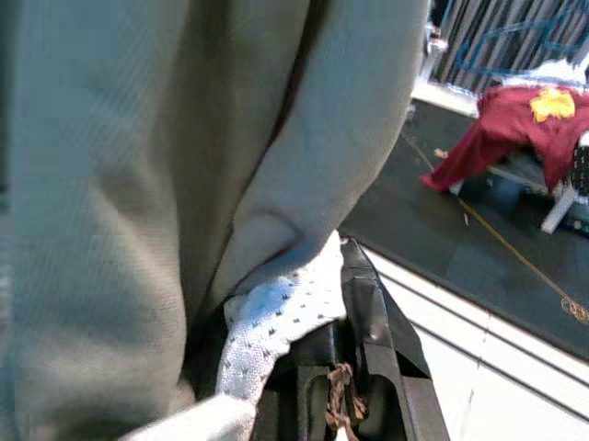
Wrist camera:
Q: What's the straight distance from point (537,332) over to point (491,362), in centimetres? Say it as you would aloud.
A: eighteen centimetres
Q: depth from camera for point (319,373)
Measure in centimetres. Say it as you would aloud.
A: six centimetres
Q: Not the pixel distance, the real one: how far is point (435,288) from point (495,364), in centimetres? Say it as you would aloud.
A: twenty-four centimetres
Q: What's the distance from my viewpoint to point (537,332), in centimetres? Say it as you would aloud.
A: one hundred four centimetres
